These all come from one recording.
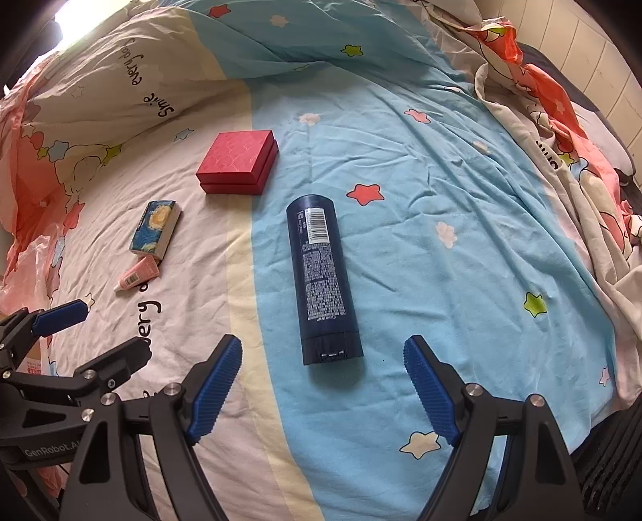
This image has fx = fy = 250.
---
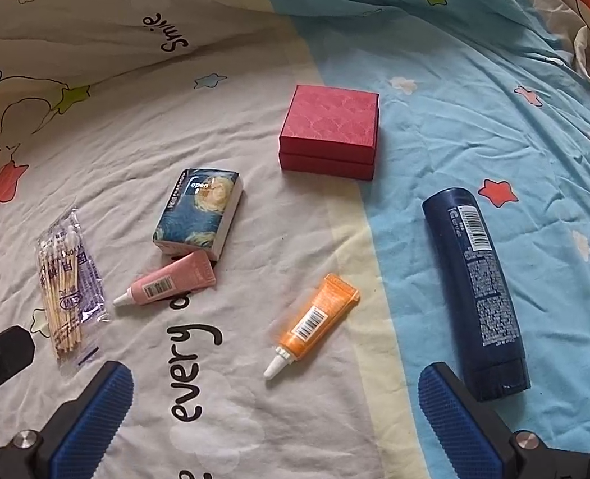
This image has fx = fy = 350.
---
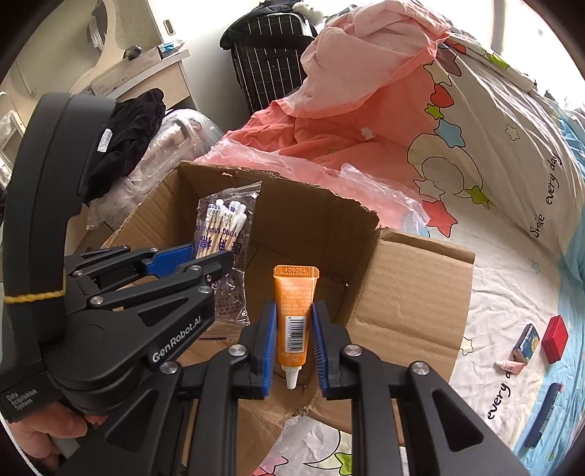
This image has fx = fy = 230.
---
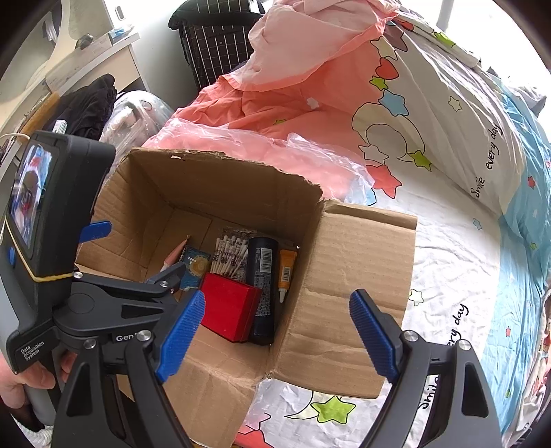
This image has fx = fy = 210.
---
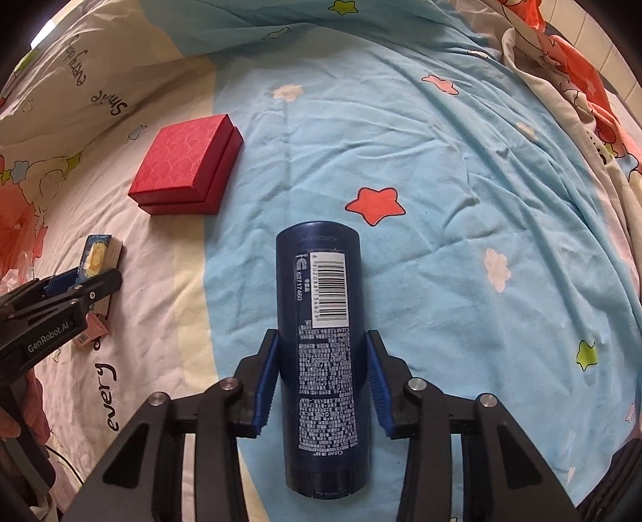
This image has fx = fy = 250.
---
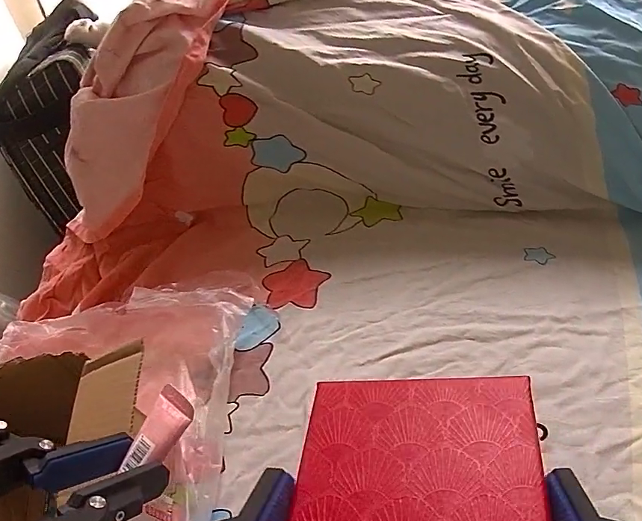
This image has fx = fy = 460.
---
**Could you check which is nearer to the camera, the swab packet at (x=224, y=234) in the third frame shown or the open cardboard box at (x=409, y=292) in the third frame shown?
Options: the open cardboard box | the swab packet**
the open cardboard box

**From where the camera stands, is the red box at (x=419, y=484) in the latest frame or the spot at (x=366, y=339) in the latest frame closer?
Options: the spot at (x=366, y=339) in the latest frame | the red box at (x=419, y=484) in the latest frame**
the red box at (x=419, y=484) in the latest frame

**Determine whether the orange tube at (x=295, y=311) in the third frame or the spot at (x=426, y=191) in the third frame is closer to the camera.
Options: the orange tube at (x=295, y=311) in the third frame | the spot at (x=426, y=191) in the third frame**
the orange tube at (x=295, y=311) in the third frame

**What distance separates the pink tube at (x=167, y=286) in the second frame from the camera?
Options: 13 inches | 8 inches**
8 inches

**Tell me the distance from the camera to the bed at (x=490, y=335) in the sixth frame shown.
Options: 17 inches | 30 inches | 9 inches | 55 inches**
17 inches

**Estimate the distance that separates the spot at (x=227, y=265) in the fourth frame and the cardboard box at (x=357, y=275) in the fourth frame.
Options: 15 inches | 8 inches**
8 inches

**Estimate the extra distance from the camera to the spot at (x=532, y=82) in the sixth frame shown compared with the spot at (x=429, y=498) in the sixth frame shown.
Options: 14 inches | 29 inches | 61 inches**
14 inches

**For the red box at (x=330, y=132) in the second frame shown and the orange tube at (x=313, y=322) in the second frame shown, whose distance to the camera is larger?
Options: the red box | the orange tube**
the red box

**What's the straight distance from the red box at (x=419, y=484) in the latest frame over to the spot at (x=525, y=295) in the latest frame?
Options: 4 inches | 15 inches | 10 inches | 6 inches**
15 inches

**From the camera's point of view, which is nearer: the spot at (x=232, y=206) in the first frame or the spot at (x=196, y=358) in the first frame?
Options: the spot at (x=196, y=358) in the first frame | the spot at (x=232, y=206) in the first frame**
the spot at (x=196, y=358) in the first frame

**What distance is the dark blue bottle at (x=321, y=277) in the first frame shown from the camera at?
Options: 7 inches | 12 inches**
7 inches

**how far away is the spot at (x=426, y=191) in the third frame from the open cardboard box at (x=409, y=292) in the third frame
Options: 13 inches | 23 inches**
13 inches

